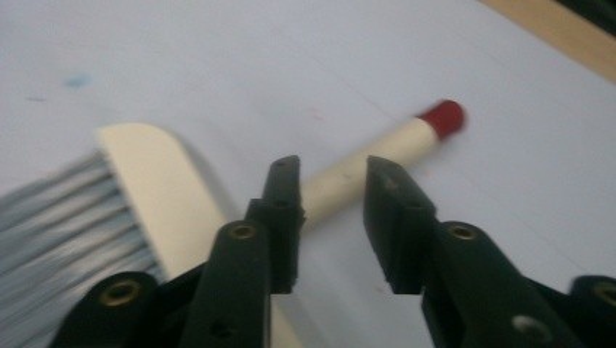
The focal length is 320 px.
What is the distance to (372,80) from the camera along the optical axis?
20.8 centimetres

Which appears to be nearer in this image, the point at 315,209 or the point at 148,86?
the point at 315,209

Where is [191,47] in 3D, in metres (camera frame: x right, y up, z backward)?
(-0.074, 0.082, -0.200)

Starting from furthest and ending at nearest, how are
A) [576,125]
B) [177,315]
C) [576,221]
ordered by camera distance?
1. [576,125]
2. [576,221]
3. [177,315]

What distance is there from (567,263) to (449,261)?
16.1cm

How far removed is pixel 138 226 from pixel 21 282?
0.05m

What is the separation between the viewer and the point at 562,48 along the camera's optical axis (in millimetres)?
268

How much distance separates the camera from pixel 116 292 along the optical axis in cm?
6.1

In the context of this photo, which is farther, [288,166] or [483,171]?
[483,171]

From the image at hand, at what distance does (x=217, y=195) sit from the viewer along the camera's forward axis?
16.4 centimetres

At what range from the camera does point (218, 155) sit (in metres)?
0.17

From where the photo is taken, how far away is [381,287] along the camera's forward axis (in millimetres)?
155

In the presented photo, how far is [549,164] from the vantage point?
0.20m

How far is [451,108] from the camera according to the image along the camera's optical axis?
0.19 m

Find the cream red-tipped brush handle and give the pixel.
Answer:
(378, 151)

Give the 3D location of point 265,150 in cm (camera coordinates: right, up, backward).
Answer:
(-2.3, 1.4, -17.7)

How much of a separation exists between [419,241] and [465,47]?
0.687 ft

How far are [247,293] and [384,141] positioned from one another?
143 millimetres
